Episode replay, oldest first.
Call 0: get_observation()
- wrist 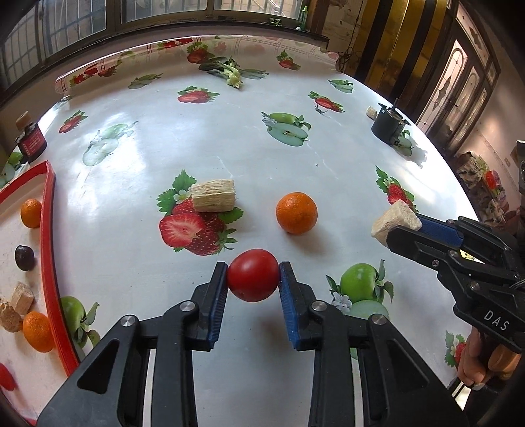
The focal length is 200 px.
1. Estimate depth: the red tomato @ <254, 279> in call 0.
Its depth is about 10.5 centimetres.
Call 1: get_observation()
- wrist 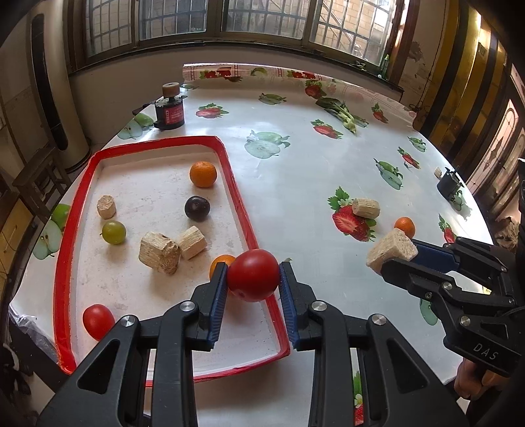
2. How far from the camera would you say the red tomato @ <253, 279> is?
10.5 centimetres or so.
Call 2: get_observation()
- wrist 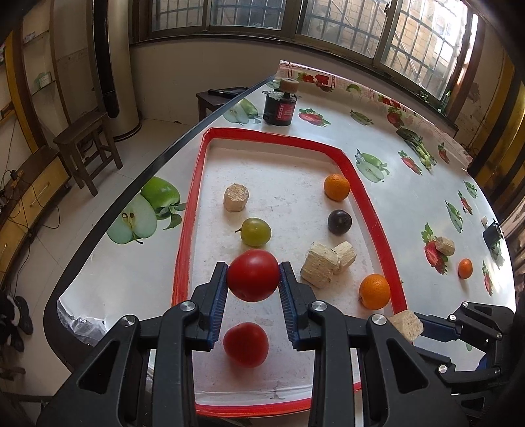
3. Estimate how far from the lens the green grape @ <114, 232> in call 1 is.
The green grape @ <114, 232> in call 1 sits about 17.4 centimetres away.
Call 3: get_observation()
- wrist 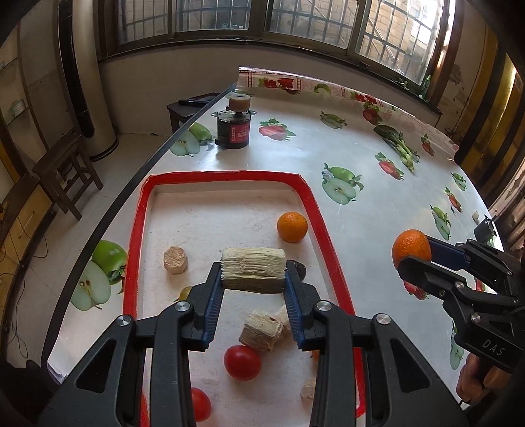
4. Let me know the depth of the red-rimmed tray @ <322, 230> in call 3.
I'd estimate 22.0 centimetres.
